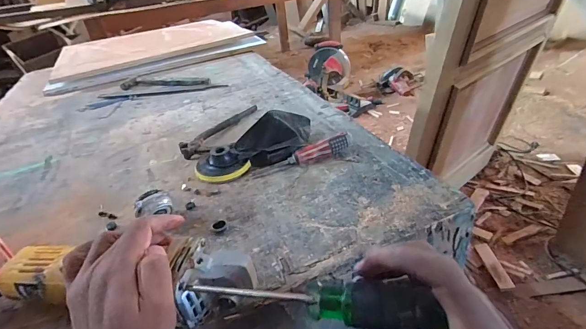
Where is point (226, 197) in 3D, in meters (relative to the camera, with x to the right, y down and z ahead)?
(-0.098, 0.049, 0.518)

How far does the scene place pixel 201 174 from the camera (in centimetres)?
56.4

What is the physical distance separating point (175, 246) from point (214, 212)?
14.9cm

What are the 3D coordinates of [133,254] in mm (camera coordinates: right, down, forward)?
(-139, 79, 307)

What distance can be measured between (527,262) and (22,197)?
4.724ft

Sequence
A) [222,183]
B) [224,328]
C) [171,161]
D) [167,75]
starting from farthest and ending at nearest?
[167,75] → [171,161] → [222,183] → [224,328]

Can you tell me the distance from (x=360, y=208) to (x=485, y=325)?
24.2cm

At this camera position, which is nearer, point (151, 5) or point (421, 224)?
point (421, 224)

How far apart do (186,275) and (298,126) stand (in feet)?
1.180

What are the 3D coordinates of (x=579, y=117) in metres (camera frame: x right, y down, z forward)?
(1.720, -0.282, 2.010)

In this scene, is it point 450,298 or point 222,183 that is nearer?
point 450,298

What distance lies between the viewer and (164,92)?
94.9 cm

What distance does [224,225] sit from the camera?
0.458m

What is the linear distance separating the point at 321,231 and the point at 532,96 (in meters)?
2.324

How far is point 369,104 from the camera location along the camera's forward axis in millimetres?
2532

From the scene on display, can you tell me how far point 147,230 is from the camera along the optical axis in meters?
0.326

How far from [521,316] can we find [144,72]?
54.03 inches

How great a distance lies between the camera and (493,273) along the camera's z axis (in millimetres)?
1168

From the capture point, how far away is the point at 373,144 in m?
0.588

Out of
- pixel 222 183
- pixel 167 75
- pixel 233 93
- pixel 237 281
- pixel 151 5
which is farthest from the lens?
pixel 151 5

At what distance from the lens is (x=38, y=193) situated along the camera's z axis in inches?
23.60

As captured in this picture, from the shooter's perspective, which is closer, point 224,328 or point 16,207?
point 224,328

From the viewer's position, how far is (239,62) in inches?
44.67
